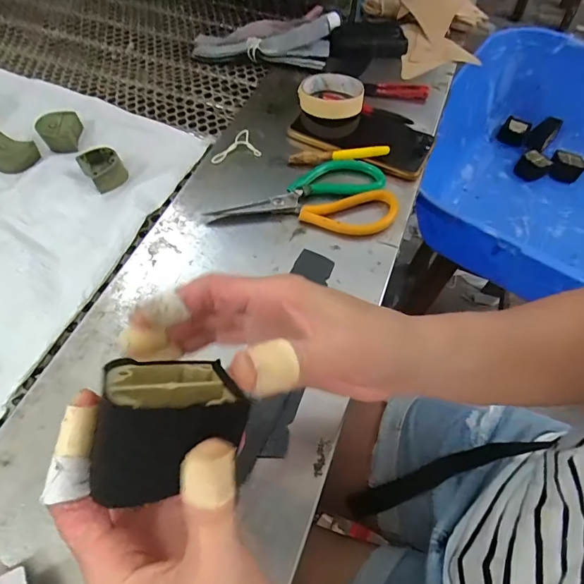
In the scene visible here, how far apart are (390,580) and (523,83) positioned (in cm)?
92.7

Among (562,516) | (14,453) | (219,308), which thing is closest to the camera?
(219,308)

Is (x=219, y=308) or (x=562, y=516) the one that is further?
(x=562, y=516)

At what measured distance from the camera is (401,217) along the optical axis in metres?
0.433

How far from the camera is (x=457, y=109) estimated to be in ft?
2.796

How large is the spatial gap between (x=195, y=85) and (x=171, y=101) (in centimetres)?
4.1

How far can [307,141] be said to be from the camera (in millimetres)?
493

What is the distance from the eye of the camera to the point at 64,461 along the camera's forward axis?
175mm

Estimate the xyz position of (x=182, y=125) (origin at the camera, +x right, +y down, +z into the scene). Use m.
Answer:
(-0.139, -0.211, 0.530)

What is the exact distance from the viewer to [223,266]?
0.392 m

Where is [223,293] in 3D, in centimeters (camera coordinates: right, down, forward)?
(-3.5, 0.1, 21.2)

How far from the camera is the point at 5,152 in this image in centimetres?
46.4

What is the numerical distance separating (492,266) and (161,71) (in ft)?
1.823

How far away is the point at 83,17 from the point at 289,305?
2.361 feet

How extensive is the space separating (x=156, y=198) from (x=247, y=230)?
0.389 feet

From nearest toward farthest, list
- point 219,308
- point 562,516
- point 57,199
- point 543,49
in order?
point 219,308, point 562,516, point 57,199, point 543,49

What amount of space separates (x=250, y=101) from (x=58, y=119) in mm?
227

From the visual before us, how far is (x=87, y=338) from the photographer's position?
1.143 feet

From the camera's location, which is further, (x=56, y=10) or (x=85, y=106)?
(x=56, y=10)

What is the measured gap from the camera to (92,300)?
39.0 cm

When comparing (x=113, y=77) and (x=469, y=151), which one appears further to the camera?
(x=469, y=151)

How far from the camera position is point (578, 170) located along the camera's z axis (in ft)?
2.661

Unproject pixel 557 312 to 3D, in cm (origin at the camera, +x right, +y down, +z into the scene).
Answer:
(18.1, 1.4, 28.5)
